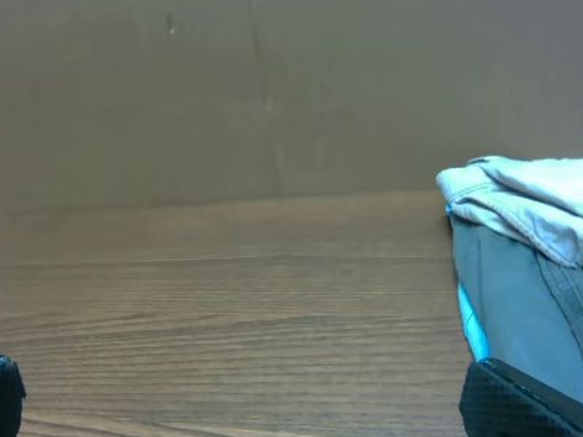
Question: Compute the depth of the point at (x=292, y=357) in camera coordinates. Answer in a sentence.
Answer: Along the camera's viewing axis, the point at (x=292, y=357) is 37.2 cm out.

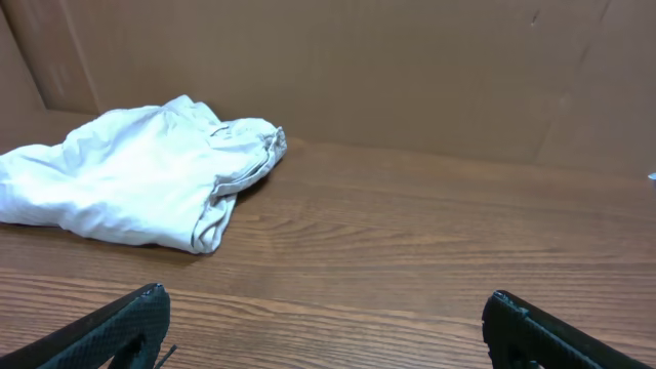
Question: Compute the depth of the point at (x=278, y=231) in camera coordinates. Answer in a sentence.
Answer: Along the camera's viewing axis, the point at (x=278, y=231) is 38.3 cm out.

